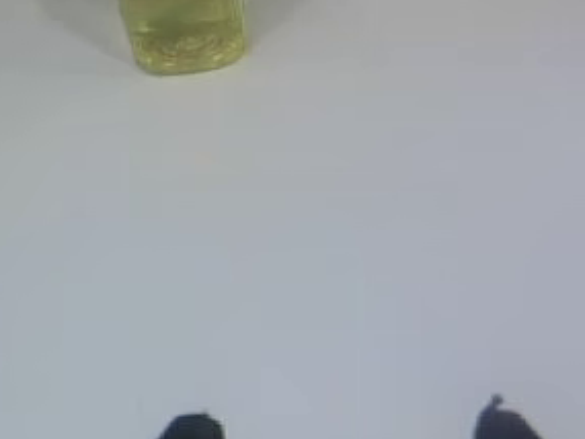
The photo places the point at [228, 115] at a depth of 500 millimeters.
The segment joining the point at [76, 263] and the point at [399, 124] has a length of 165 millimeters.
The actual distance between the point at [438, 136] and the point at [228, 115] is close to 104 millimeters.
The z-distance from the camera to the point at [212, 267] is 442 millimeters.
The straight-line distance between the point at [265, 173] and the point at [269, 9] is 119 millimeters.
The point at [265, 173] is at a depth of 474 millimeters.
